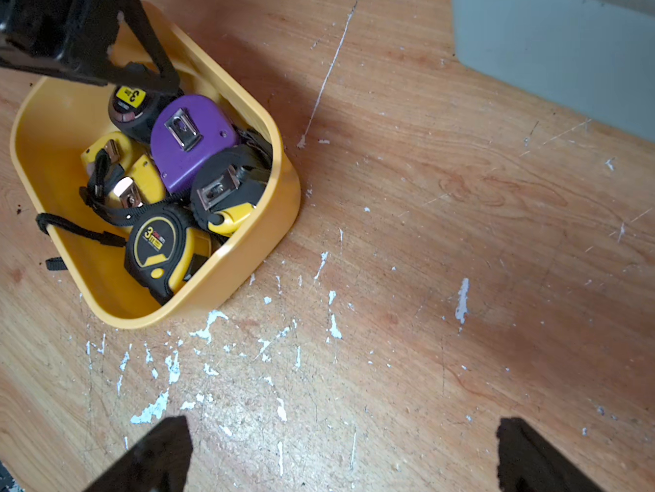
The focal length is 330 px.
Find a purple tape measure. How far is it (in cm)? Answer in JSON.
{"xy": [193, 131], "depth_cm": 25.4}
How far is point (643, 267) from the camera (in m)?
0.20
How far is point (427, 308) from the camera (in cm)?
22.3
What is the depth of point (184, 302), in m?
0.21
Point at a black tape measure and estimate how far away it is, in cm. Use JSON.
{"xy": [167, 246], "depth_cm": 23.6}
